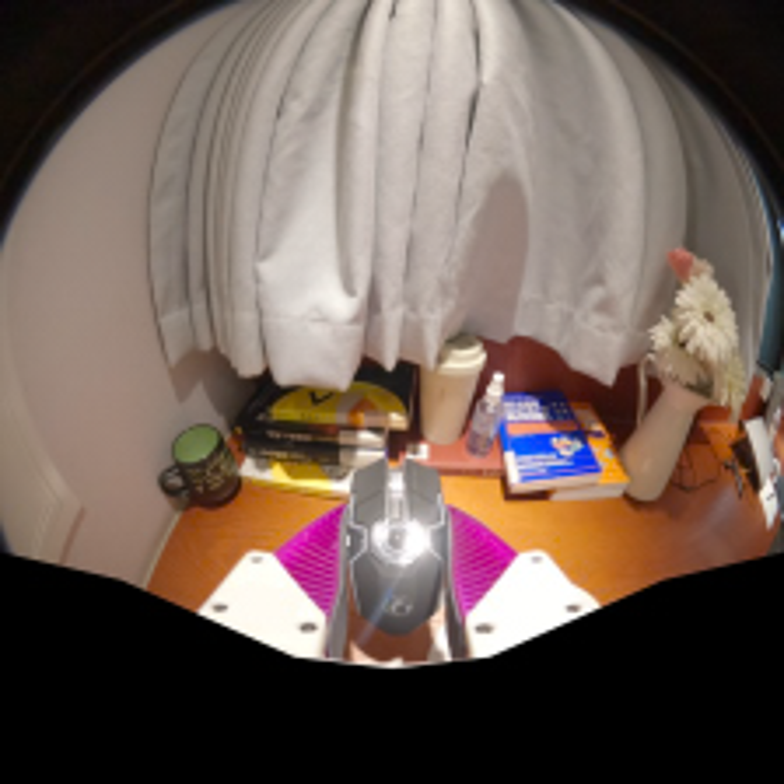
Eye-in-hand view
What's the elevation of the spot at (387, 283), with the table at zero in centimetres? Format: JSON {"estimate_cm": 28.8}
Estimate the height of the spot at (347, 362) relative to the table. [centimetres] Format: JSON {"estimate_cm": 22.0}
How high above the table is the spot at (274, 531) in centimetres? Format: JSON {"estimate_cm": 0.0}
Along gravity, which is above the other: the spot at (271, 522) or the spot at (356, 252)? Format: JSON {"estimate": "spot at (356, 252)"}
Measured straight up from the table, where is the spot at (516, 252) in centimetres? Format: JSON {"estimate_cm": 31.9}
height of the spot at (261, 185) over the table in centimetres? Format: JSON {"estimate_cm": 39.9}
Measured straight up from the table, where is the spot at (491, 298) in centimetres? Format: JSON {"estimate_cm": 25.0}
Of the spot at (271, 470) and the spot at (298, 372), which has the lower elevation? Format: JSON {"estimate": "spot at (271, 470)"}
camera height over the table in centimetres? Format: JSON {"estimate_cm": 36.1}
